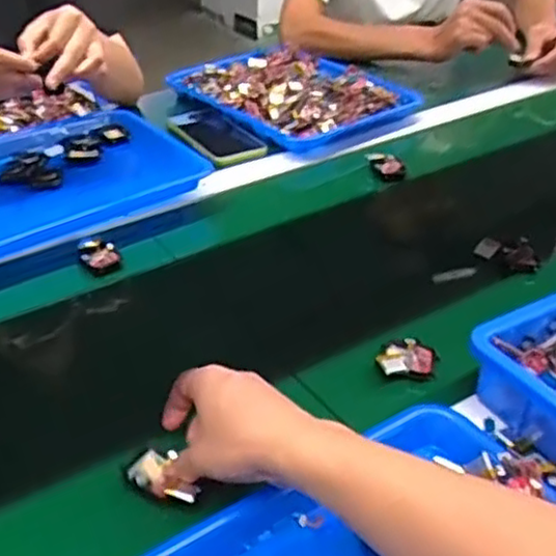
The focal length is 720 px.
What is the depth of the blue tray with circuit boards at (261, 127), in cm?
101.5
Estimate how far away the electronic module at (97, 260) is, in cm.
74.2
